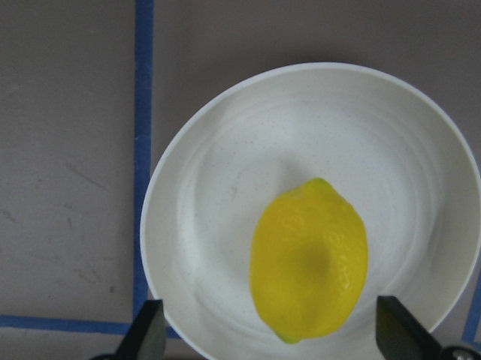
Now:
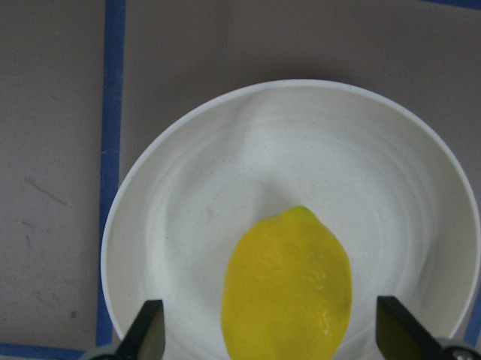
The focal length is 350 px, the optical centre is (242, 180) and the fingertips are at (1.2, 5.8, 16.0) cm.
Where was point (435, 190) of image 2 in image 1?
[441, 161]
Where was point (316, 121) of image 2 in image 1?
[329, 101]
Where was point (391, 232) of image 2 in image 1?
[401, 202]
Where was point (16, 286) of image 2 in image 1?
[59, 264]
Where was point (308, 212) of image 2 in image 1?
[325, 184]
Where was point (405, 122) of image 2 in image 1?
[411, 98]
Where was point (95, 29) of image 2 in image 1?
[127, 26]
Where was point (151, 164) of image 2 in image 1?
[182, 146]
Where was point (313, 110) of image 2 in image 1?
[326, 91]
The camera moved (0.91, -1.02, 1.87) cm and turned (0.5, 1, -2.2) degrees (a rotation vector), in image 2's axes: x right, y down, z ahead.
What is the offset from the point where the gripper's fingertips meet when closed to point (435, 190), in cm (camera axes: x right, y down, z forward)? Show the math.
In image 1: (441, 161)
Lens distortion: small
Corrected for the turn = (441, 161) rotated by (-0.5, -1, 2.2) degrees = (433, 172)
Shift in y = 172 - 190 = -18 px
Pixels from centre = 172 - 180 = -8 px
Depth = (focal length * move down - pixels from centre * move ahead) / shift = (350 * (-1.02) - (-8) * 1.87) / (-18) = (-357 - (-14.96)) / (-18) = -342.04 / (-18) = 19.0 cm
Right of the camera = (x - centre x) * depth / focal length = (435 - 242) * 19.0 / 350 = 10.5 cm
Down from the camera = (y - centre y) * depth / focal length = (190 - 180) * 19.0 / 350 = 0.5 cm
From the fingertips = (right, down, depth) - fingertips = (10.5, 0.5, 19.0) - (1.2, 5.8, 16.0) = (9.3, -5.3, 3.0) cm
Between the fingers? no
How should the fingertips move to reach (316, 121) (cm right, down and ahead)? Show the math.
In image 1: (329, 101)
Lens distortion: small
Corrected for the turn = (329, 101) rotated by (-0.5, -1, 2.2) degrees = (325, 108)
Shift in y = 108 - 121 = -13 px
Pixels from centre = 108 - 180 = -72 px
Depth = (focal length * move down - pixels from centre * move ahead) / shift = (350 * (-1.02) - (-72) * 1.87) / (-13) = (-357 - (-134.64)) / (-13) = -222.36 / (-13) = 17.1 cm
Right of the camera = (x - centre x) * depth / focal length = (316 - 242) * 17.1 / 350 = 3.6 cm
Down from the camera = (y - centre y) * depth / focal length = (121 - 180) * 17.1 / 350 = -2.9 cm
From the fingertips = (right, down, depth) - fingertips = (3.6, -2.9, 17.1) - (1.2, 5.8, 16.0) = (2.4, -8.7, 1.1) cm
Between the fingers? no
